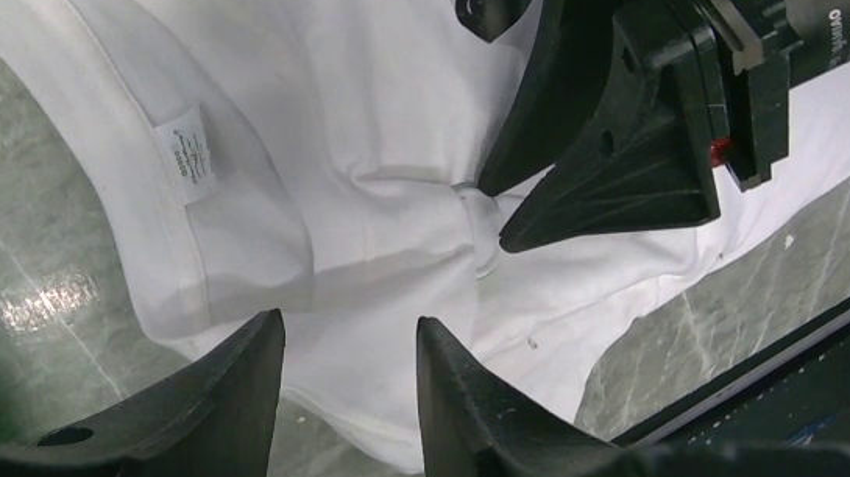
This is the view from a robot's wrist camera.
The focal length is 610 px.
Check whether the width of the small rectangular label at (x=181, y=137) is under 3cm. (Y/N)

Y.

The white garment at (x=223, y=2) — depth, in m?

0.214

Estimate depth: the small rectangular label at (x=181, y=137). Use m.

0.224

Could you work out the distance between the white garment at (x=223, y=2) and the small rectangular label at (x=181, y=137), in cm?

5.0

